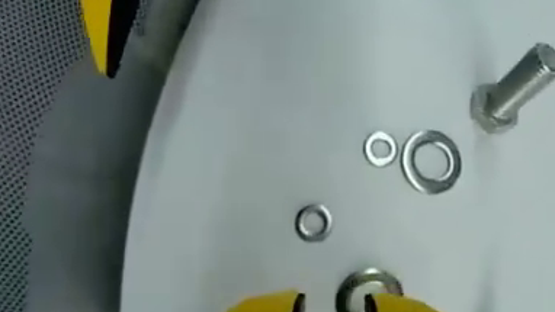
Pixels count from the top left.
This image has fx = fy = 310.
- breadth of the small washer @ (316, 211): 2 centimetres
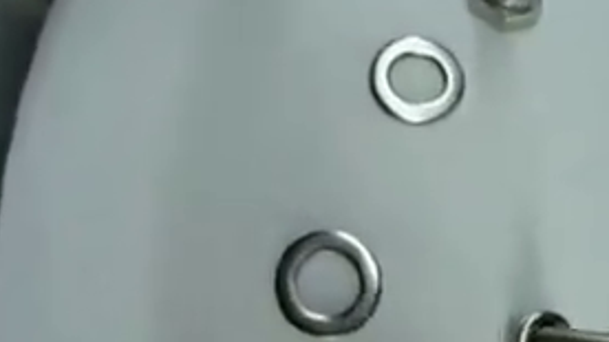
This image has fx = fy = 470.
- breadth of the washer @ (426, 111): 3 centimetres
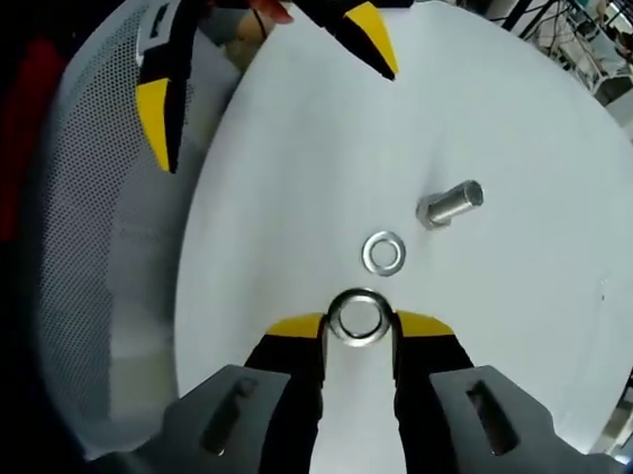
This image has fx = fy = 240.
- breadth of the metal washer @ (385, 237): 4 centimetres
